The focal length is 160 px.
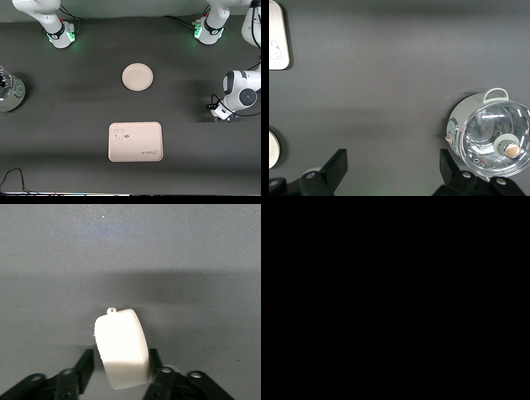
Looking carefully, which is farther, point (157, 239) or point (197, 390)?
point (157, 239)

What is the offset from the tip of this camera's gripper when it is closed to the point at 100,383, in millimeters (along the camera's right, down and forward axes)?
(-25, 28, 15)

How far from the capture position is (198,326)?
15.3 centimetres

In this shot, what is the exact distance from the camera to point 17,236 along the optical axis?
135 millimetres

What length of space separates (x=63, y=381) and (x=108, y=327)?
0.05 m

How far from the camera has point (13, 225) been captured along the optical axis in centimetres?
13.2

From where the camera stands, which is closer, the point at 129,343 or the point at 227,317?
the point at 129,343

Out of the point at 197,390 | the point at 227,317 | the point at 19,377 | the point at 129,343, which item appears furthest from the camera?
the point at 19,377

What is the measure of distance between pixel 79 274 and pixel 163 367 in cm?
10.6

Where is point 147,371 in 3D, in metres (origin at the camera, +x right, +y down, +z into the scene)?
(0.013, 0.057, 0.134)

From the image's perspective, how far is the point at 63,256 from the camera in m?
0.14

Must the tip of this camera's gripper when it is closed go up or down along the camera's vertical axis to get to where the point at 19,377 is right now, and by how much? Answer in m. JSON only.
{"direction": "down", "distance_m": 0.024}

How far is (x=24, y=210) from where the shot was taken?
12.9 centimetres

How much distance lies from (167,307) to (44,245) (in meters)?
0.12

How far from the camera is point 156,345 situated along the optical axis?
6.35 inches

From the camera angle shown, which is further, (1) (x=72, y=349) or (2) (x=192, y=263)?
(1) (x=72, y=349)

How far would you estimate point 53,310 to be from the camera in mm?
154

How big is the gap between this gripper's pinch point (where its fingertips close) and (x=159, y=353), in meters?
0.04

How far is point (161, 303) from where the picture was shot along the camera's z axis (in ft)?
0.48

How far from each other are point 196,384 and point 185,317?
0.07 m

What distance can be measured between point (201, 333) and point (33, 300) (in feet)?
0.55

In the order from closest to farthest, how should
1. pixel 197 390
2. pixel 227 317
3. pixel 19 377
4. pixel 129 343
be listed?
pixel 197 390 < pixel 129 343 < pixel 227 317 < pixel 19 377

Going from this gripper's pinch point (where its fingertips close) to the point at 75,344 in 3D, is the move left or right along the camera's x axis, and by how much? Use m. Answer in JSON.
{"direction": "left", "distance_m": 0.049}

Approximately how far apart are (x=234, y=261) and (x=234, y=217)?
0.04 metres

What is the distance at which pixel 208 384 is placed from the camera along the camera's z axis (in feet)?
0.32

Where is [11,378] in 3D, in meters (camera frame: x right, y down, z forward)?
(-0.140, 0.088, 0.183)

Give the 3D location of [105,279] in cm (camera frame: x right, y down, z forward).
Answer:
(-2.4, -2.2, 14.3)
